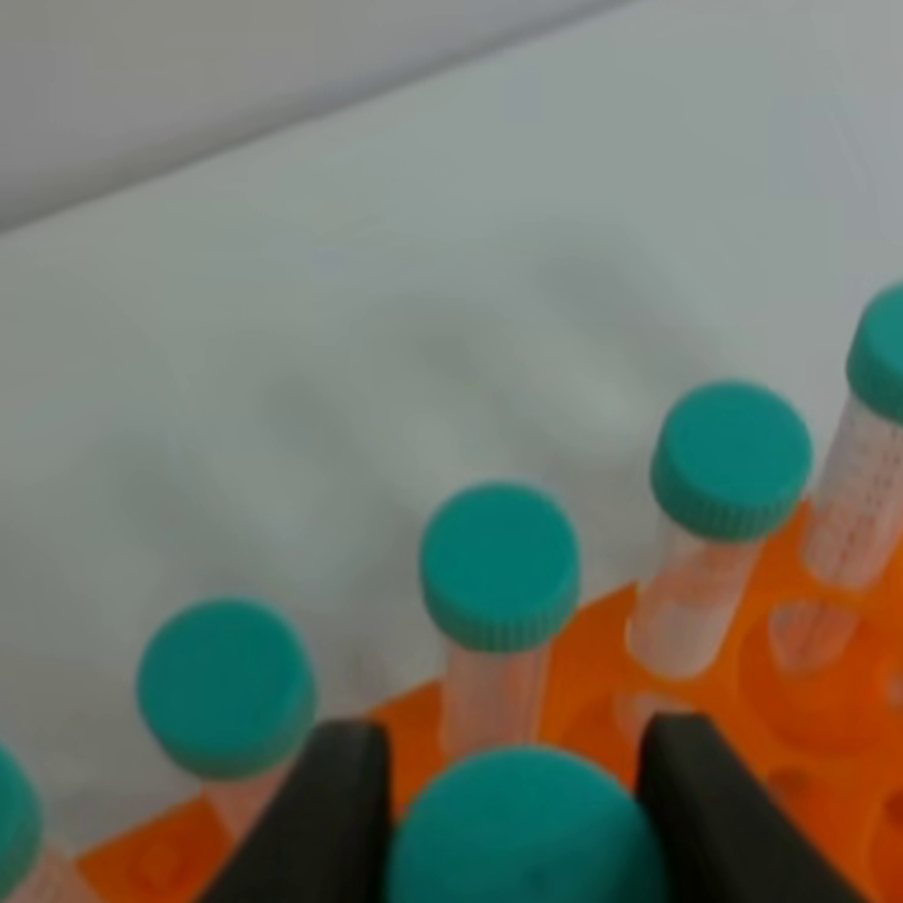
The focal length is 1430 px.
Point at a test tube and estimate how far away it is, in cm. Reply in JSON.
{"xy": [528, 885], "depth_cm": 9.5}
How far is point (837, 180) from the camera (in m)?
0.358
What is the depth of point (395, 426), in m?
0.323
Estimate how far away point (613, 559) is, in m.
0.302
